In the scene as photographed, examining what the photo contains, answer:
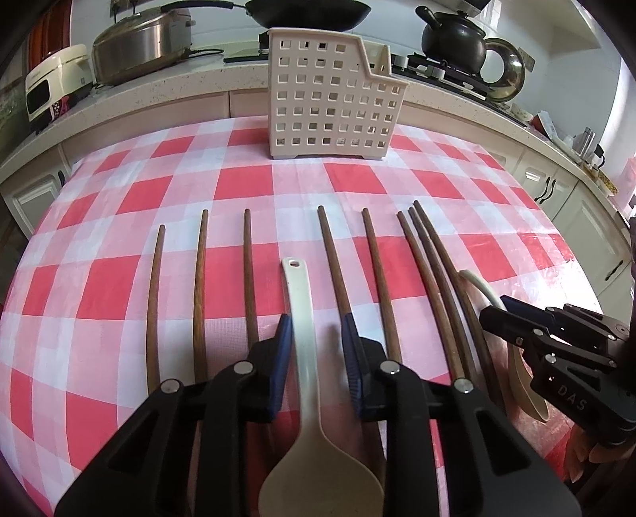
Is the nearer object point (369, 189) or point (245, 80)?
point (369, 189)

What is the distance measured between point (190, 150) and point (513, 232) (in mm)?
424

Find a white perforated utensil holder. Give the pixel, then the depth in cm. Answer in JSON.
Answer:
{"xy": [329, 99], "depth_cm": 21.0}

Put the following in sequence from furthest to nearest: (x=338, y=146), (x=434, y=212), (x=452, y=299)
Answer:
(x=338, y=146) → (x=434, y=212) → (x=452, y=299)

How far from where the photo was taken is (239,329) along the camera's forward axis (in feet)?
0.444

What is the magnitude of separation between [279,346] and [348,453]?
0.237 ft

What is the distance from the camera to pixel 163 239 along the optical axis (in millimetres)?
170

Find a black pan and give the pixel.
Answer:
[310,14]

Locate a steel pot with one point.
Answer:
(143, 43)

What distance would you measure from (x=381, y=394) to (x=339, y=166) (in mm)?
242

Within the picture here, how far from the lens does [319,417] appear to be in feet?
0.347

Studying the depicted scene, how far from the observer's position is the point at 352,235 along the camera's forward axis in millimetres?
192

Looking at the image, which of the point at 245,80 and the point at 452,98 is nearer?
the point at 245,80

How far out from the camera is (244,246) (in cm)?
17.3

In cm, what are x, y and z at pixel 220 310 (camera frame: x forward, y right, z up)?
(14.1, -6.0, -3.0)

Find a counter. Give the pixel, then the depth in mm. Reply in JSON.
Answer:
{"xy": [223, 80], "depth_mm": 264}

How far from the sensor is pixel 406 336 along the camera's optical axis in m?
0.143

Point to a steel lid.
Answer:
(505, 71)

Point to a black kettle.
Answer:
(453, 35)

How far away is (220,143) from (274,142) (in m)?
0.095

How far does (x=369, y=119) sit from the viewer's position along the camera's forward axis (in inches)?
9.15

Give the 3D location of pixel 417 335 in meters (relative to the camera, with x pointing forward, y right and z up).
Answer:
(0.144, 0.064, -0.047)

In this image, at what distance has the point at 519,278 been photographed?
187mm
